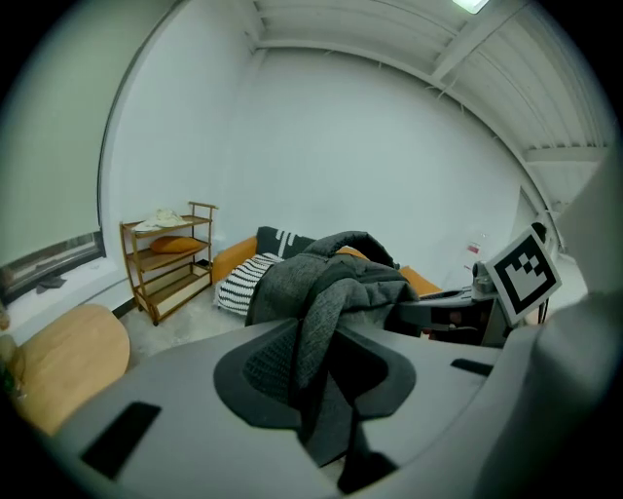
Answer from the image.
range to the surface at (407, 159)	4.5 ft.
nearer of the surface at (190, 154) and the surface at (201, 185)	The surface at (190, 154).
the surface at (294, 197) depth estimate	5.3 ft.
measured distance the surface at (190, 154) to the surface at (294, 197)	4.0 ft.
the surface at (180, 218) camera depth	3.6 ft.
